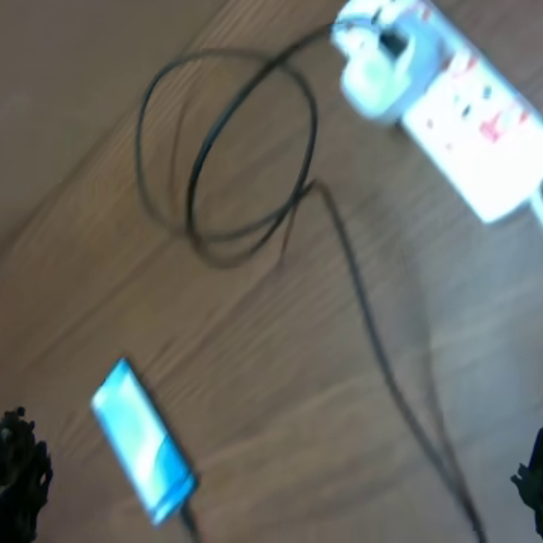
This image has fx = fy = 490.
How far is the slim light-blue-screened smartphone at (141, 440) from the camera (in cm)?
52.0
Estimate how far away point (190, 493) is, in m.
0.48
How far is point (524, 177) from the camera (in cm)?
30.9
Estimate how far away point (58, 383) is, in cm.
60.3
